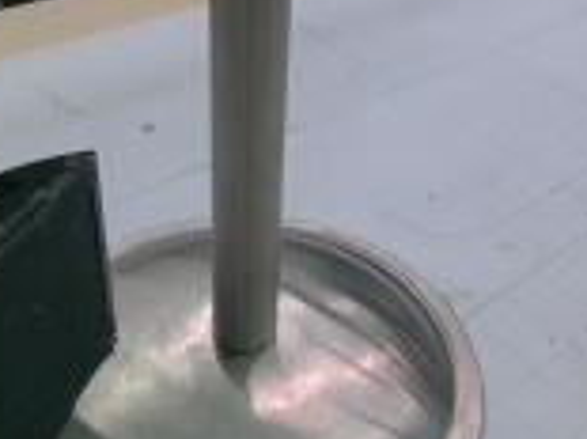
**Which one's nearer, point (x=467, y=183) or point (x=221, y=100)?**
Going with point (x=221, y=100).

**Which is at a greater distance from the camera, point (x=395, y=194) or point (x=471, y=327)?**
Point (x=395, y=194), I'd say.

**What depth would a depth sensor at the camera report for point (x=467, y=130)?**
I'd say 38.4 centimeters.

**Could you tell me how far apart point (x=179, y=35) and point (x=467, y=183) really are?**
They're about 18.7 centimeters apart.

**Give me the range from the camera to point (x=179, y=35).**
Looks like 44.6 centimeters.

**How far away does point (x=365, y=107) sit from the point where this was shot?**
39.5 centimeters or so.

